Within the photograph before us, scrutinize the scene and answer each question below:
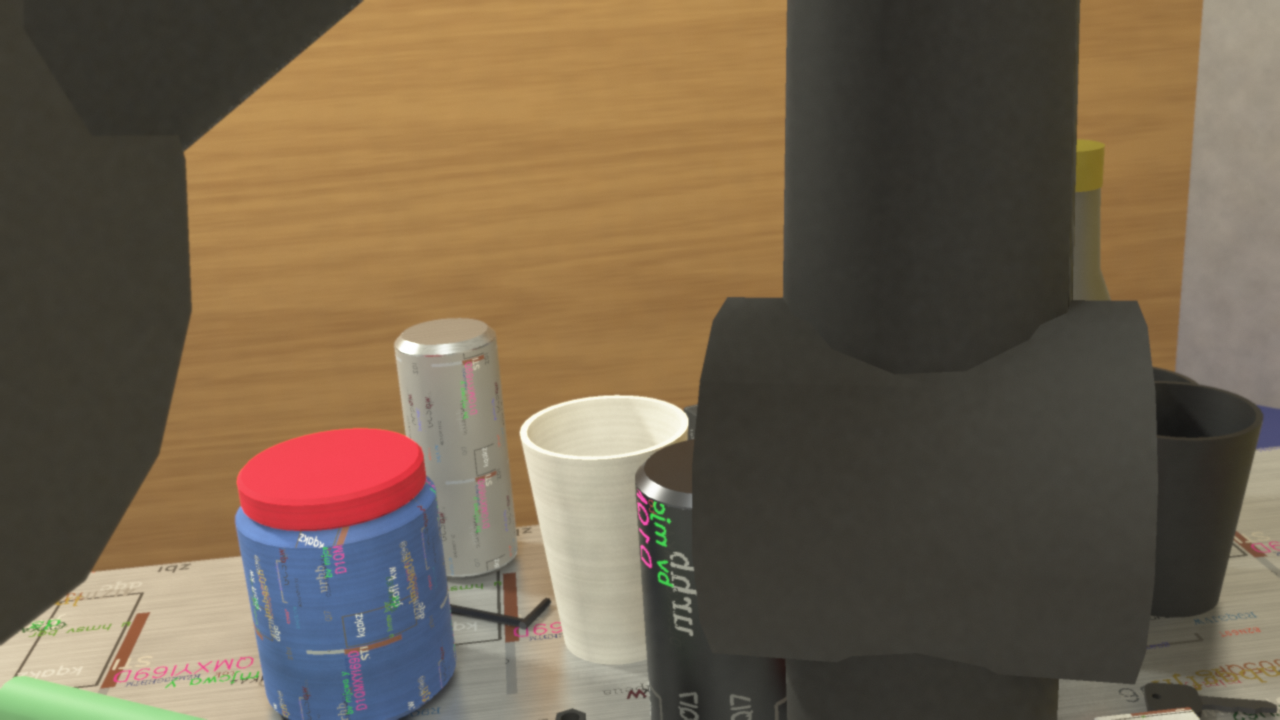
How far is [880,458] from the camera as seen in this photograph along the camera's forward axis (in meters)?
0.285

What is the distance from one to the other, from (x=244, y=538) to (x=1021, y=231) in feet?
1.275

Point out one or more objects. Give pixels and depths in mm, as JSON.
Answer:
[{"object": "jar", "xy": [346, 575], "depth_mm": 555}, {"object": "key", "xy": [1198, 703], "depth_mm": 560}]

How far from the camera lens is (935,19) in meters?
0.287

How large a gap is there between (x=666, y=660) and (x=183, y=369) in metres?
0.628

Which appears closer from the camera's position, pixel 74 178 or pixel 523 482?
pixel 74 178

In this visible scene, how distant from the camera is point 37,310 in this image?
0.148 metres

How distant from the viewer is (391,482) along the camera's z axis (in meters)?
0.561

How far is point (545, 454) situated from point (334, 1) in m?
0.408

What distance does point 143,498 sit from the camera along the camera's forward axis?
1.064 meters

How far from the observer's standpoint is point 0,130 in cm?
14.2

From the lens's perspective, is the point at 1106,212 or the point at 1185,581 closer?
the point at 1185,581

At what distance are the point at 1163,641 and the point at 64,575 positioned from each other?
0.565 m

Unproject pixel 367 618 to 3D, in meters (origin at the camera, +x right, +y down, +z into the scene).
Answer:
(-0.117, 0.111, 0.564)

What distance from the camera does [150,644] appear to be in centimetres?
66.7

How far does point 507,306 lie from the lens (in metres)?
1.048

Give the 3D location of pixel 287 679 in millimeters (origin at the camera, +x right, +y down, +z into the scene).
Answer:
(-155, 140, 577)

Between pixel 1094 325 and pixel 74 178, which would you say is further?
pixel 1094 325
